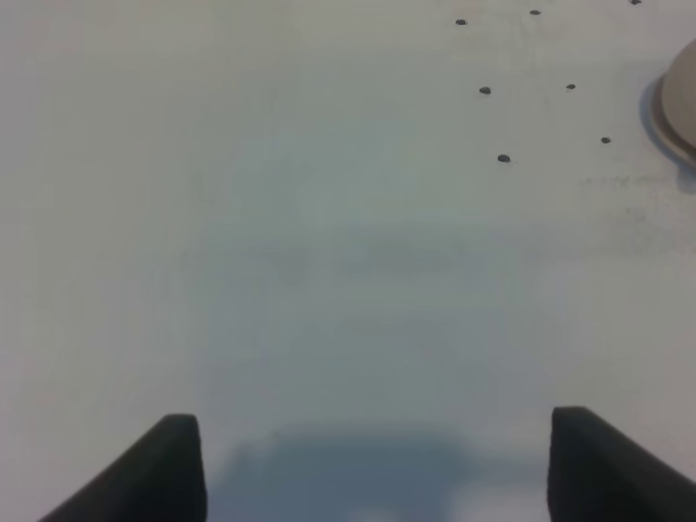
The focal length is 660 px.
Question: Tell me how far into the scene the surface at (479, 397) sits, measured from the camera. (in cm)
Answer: 31.7 cm.

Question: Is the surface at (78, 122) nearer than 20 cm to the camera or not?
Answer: No.

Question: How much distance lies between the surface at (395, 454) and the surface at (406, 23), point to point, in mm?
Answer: 312 mm.

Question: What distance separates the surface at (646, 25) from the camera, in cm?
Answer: 46.7 cm.

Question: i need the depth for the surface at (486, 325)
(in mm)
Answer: 339 mm.

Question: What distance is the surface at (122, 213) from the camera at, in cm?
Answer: 39.2 cm.

